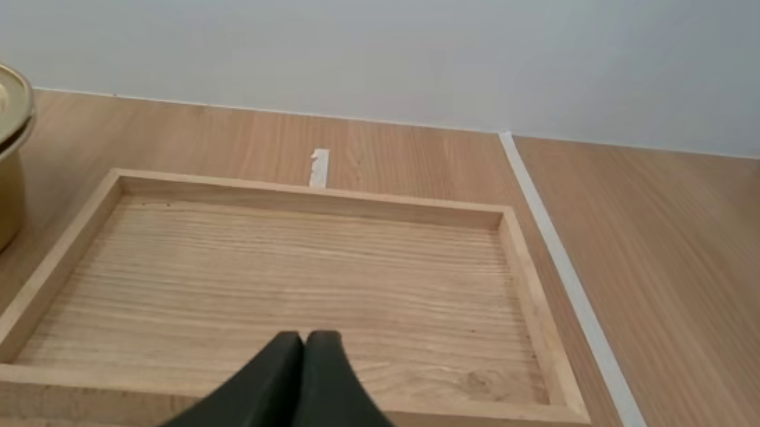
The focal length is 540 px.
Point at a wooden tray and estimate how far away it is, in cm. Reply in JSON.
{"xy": [175, 273], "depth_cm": 29.4}
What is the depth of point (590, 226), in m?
0.392
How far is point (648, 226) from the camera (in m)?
0.401
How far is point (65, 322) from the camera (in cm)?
25.9
